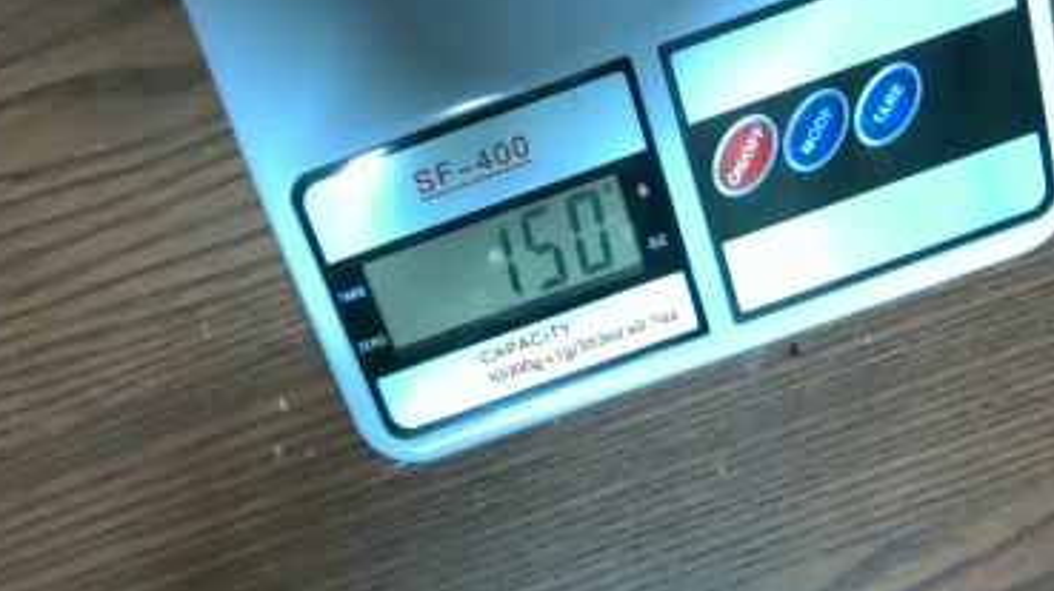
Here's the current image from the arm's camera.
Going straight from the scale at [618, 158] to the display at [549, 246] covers 0.021 meters.
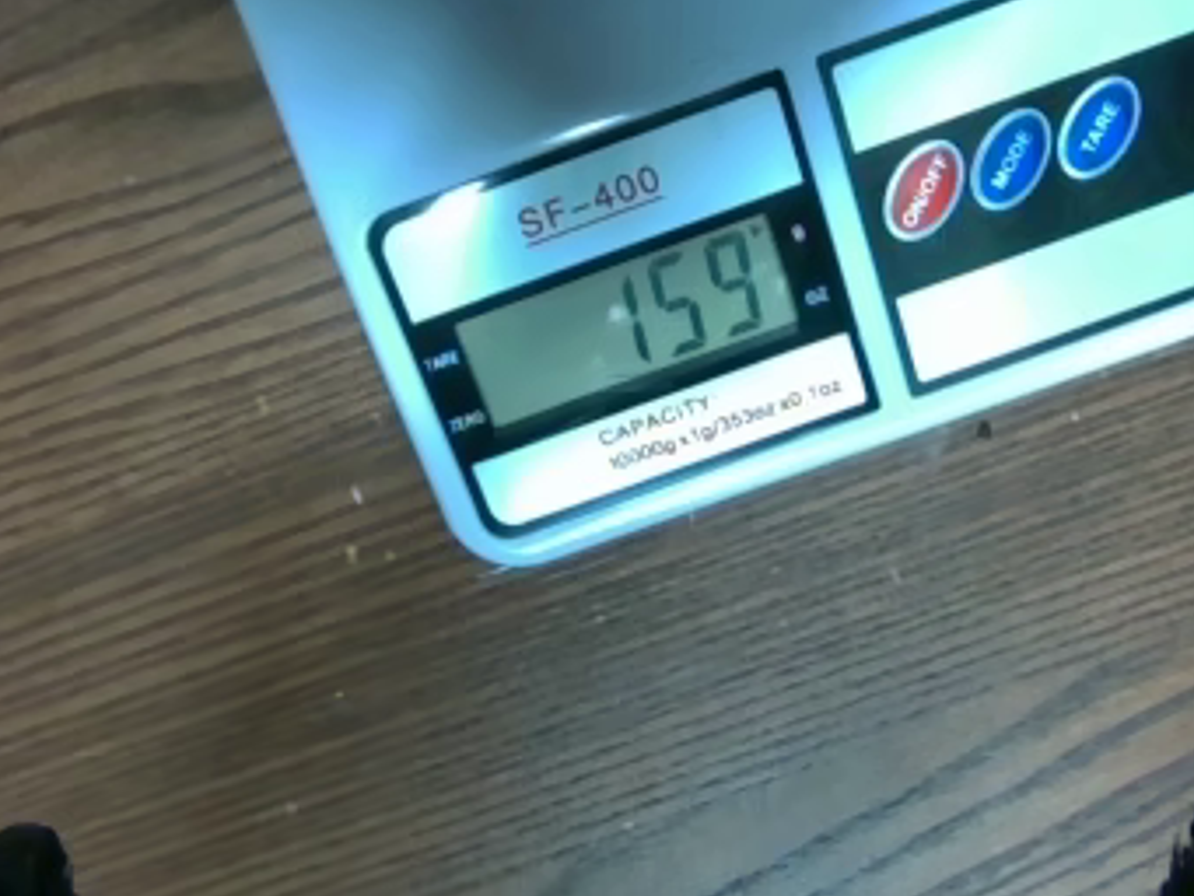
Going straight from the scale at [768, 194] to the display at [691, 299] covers 0.020 meters.
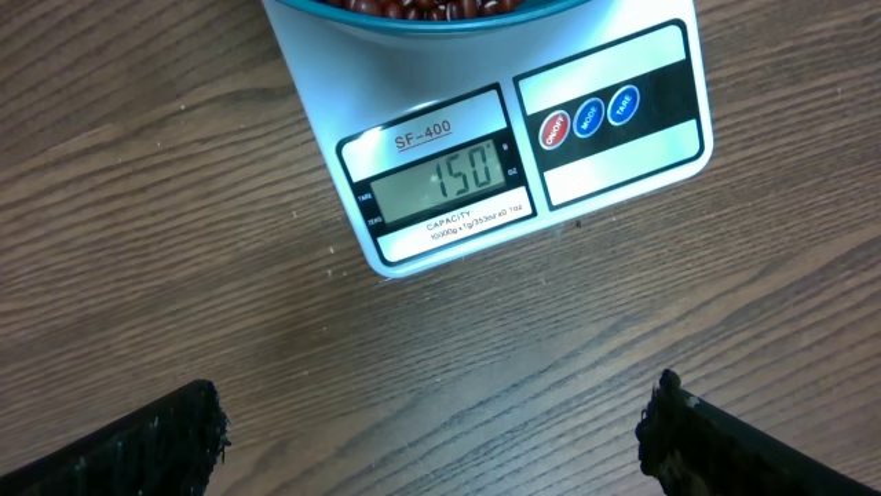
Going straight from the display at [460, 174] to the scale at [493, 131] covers 0.021 meters.
